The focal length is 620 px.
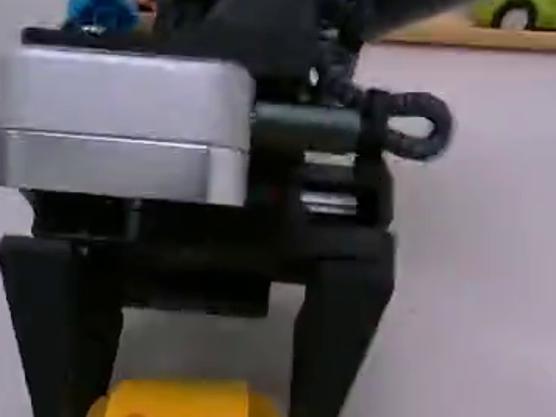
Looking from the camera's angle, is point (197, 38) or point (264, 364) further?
point (264, 364)

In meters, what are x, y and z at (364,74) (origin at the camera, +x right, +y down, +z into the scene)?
(0.053, -0.083, 0.391)

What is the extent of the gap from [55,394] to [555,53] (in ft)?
1.328

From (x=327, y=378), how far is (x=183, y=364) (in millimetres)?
82

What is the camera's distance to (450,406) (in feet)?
0.679

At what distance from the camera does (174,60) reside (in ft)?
0.337

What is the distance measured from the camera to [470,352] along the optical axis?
0.226m

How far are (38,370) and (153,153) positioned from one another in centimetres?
7.4

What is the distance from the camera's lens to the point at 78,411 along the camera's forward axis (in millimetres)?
149

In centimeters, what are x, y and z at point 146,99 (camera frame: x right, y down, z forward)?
(-2.2, -1.8, 10.2)

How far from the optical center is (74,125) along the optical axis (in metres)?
0.103

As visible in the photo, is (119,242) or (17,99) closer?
(17,99)

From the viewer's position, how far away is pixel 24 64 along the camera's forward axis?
103mm

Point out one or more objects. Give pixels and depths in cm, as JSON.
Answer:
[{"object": "green toy car", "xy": [545, 7], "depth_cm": 43.0}]

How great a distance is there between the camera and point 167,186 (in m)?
0.105

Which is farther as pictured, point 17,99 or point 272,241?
point 272,241

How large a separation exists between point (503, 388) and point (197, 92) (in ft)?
0.550

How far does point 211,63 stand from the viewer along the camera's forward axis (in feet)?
0.340
